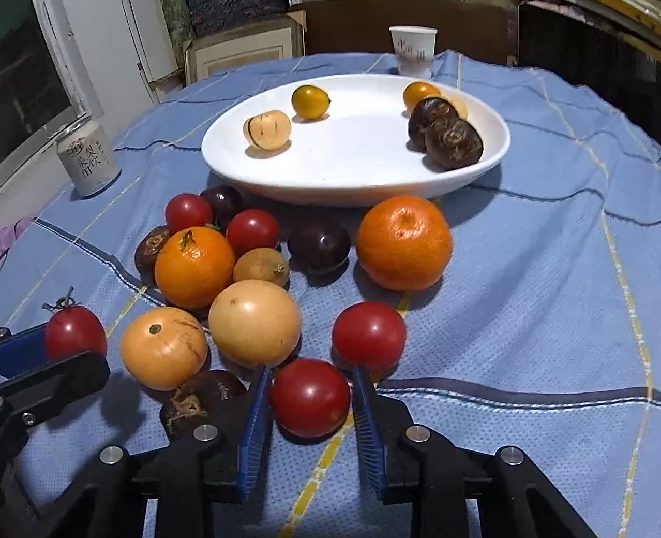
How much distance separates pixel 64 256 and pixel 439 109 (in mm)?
362

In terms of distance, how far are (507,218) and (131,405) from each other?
0.254 m

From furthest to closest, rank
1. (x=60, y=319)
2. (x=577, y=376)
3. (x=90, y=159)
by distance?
(x=90, y=159), (x=577, y=376), (x=60, y=319)

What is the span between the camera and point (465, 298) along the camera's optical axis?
0.154 metres

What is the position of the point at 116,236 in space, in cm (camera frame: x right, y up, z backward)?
(-18.5, 3.1, -23.1)

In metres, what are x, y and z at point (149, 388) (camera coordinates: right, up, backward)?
(-0.094, -0.061, -0.137)

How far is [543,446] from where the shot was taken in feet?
0.317

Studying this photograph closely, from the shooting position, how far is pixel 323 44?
1.114 meters

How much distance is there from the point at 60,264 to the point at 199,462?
28.2cm

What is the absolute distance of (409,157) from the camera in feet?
0.779

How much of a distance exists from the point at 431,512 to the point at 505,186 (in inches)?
9.16

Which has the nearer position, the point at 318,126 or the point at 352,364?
the point at 352,364

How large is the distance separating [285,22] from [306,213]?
4.386 feet

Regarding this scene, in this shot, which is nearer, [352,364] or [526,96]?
[352,364]

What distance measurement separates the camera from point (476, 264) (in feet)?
0.552

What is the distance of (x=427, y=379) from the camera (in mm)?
127

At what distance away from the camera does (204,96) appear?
48.8 cm

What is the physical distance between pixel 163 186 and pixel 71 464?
0.818 feet

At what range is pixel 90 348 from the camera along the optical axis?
0.093 metres

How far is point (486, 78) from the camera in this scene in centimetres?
42.3

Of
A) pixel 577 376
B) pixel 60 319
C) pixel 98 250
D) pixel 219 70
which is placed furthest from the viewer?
pixel 219 70

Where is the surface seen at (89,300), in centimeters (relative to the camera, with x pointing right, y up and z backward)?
(-17.3, -1.9, -18.1)
